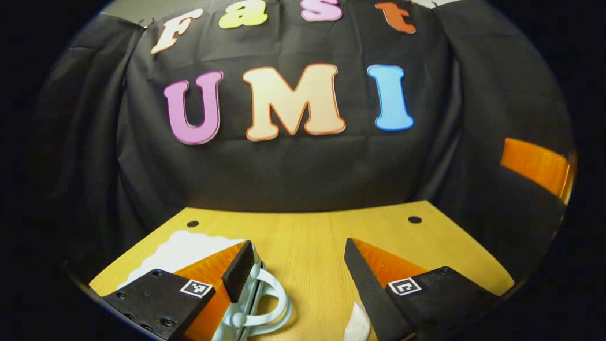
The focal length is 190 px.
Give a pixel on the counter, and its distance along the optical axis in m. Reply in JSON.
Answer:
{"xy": [311, 240], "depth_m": 0.557}

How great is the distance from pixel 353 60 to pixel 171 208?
1120mm

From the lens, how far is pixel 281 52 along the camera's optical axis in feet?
1.753

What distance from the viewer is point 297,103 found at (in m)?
0.586

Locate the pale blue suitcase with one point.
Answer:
(256, 312)

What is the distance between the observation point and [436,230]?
496mm

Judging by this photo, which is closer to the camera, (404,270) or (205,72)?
(404,270)

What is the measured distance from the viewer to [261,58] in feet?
1.755

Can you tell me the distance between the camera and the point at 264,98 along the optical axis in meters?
0.579

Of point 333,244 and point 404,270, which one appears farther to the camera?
point 333,244

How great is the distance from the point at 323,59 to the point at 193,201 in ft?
2.858

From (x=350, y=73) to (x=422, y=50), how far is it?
0.430 m

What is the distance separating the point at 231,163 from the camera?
2.170ft

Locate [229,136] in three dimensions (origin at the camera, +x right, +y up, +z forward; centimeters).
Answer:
(-26.9, 14.0, 62.4)

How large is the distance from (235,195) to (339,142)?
47.0cm

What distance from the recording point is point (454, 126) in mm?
578

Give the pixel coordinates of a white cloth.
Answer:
(183, 252)

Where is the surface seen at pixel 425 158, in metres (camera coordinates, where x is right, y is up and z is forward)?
(0.506, 0.052, 0.642)

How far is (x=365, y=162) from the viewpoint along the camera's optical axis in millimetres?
653

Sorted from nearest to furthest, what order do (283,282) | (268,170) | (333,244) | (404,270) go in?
(404,270) → (283,282) → (333,244) → (268,170)
